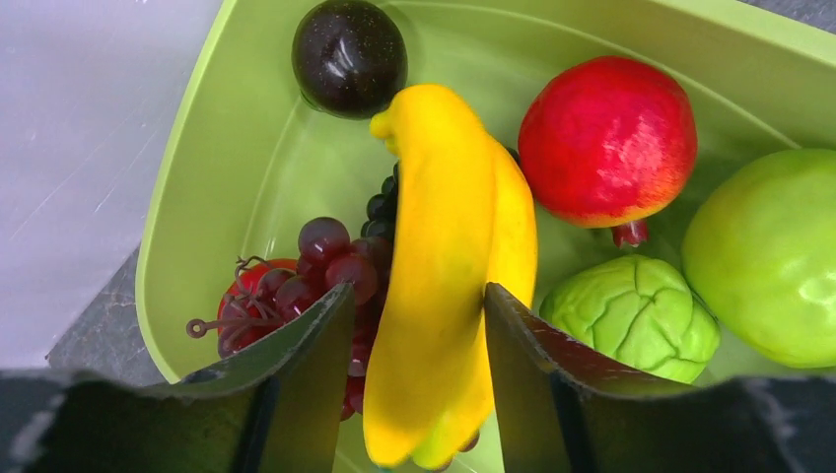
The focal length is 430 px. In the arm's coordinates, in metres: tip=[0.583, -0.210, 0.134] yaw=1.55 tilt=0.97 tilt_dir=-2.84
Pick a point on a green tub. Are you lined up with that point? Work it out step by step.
Green tub: at (256, 172)
Where the gripper would land if it went straight down: (419, 290)
Error right in the picture ≈ -0.156 m
Error up in the picture ≈ 0.064 m
Picture right, in the arm's axes = (cos(yaw), sin(yaw)) = (cos(1.55), sin(1.55)) = (0.021, 1.000)
Picture up, in the arm's axes = (-sin(yaw), cos(yaw)) = (-1.000, 0.021)
Move = error right × picture right + error up × picture up = -0.156 × (0.021, 1.000) + 0.064 × (-1.000, 0.021) = (-0.067, -0.155) m
Goal = tip + move = (0.583, -0.210) + (-0.067, -0.155) = (0.516, -0.365) m
Length of the move = √((-0.067)² + (-0.155)²) = 0.169 m
Lined up (within 0.02 m)? 0.169 ≥ 0.02, so no
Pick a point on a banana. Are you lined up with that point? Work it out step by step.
Banana: at (465, 232)
Where the gripper would land if it went straight down: (419, 290)
Error right in the picture ≈ 0.018 m
Error up in the picture ≈ 0.019 m
Picture right, in the arm's axes = (cos(yaw), sin(yaw)) = (cos(1.55), sin(1.55)) = (0.021, 1.000)
Picture up, in the arm's axes = (-sin(yaw), cos(yaw)) = (-1.000, 0.021)
Move = error right × picture right + error up × picture up = 0.018 × (0.021, 1.000) + 0.019 × (-1.000, 0.021) = (-0.019, 0.018) m
Goal = tip + move = (0.583, -0.210) + (-0.019, 0.018) = (0.564, -0.192) m
Length of the move = √((-0.019)² + 0.018²) = 0.026 m
Lined up (within 0.02 m)? 0.026 ≥ 0.02, so no
